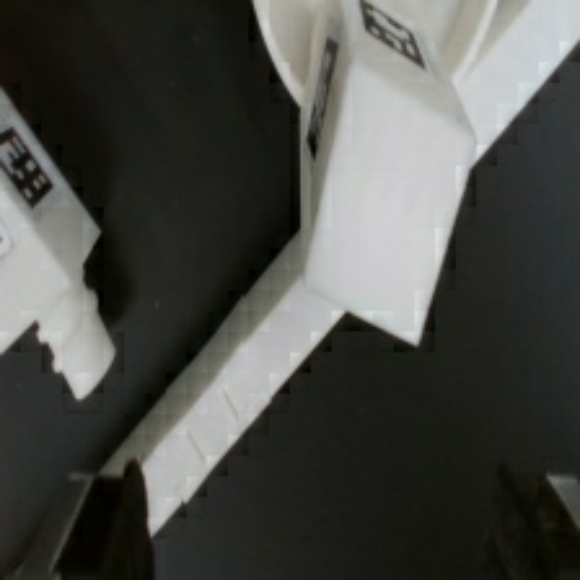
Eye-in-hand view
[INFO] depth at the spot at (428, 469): 236 mm
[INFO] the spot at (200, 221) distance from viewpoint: 190 mm
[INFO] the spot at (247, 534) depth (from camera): 233 mm
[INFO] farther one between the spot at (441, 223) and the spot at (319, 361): the spot at (319, 361)
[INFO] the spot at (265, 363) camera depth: 179 mm
